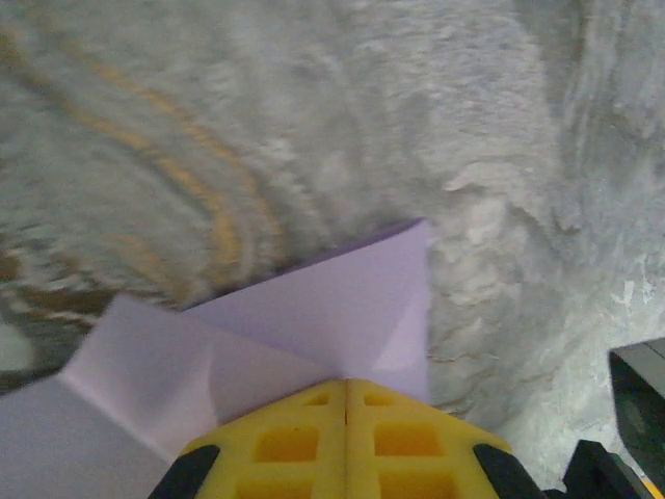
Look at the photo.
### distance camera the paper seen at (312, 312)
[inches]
3.4

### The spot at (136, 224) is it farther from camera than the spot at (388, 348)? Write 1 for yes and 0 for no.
0

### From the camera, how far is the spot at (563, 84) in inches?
6.0

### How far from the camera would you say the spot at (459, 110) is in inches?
4.4

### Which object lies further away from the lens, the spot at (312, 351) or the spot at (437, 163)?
spot at (437, 163)

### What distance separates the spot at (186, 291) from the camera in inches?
2.7

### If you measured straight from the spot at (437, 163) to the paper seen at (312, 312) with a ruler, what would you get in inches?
2.1

